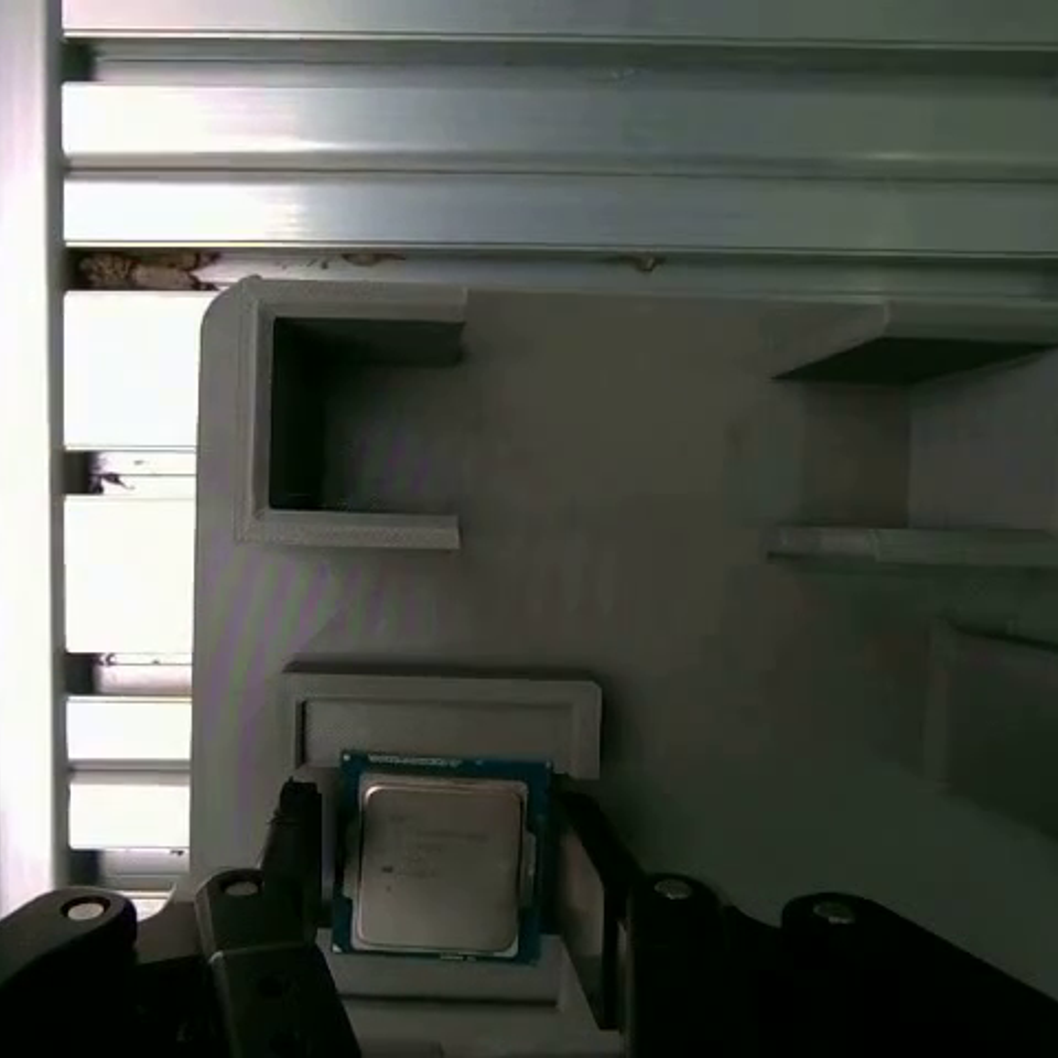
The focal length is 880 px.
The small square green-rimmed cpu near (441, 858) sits one hundred fifty-four millimetres from the camera.
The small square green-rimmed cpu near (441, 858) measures thirty-six millimetres across.
